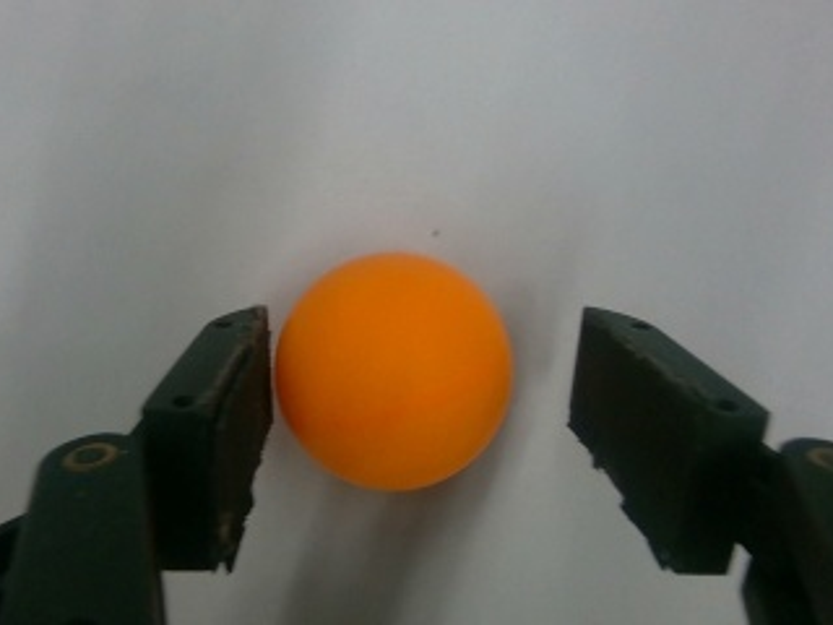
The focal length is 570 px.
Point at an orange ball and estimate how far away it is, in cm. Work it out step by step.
Pixel: (391, 355)
Endpoints: (394, 253), (394, 488)
Size in pixels = 488 - 253 = 235 px
Actual size ≈ 3.9 cm
Depth = focal length × actual size / size in pixels = 570 × 3.9 / 235 = 9.5 cm
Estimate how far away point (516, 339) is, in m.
0.123
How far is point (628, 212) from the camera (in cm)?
12.3
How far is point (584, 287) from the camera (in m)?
0.123
